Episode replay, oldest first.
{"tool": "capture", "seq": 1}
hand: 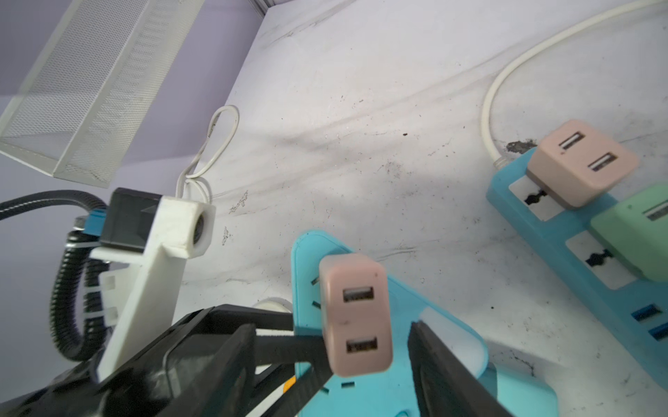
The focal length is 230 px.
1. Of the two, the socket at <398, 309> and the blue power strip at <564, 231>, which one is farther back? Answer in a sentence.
I'd go with the blue power strip.
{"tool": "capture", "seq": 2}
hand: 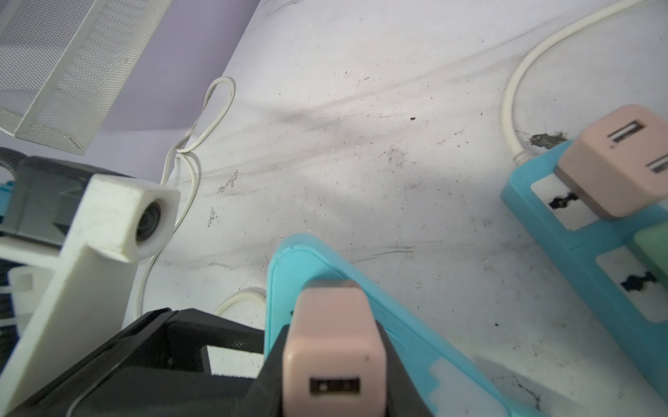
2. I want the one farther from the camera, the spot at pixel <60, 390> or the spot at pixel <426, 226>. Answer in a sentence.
That would be the spot at pixel <426, 226>.
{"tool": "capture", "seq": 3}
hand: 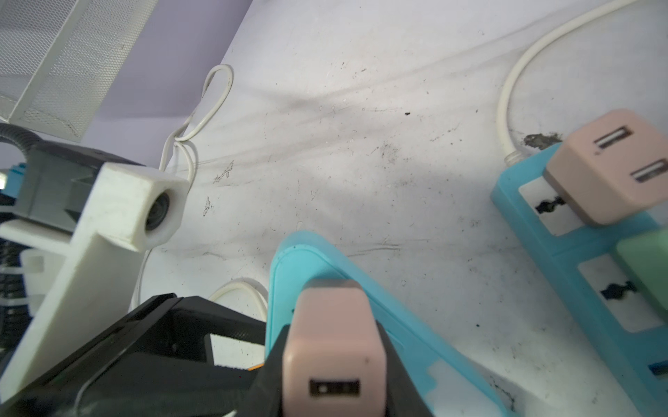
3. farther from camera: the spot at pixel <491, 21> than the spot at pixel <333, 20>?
no
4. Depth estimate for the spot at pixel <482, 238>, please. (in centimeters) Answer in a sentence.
It's about 18.0 centimetres away.
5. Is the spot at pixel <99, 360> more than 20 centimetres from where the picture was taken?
no
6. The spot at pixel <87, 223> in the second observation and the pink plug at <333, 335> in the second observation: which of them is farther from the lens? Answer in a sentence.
The spot at pixel <87, 223> in the second observation is more distant.
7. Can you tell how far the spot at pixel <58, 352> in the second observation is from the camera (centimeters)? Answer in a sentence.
It's roughly 9.1 centimetres from the lens.
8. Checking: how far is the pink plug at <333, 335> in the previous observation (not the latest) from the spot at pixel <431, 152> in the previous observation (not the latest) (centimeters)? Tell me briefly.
approx 20.8 centimetres
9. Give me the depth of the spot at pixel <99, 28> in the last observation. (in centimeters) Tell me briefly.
Close to 26.4 centimetres.
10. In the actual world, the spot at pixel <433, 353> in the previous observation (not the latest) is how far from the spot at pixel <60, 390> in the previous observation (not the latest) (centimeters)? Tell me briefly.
approx 14.6 centimetres
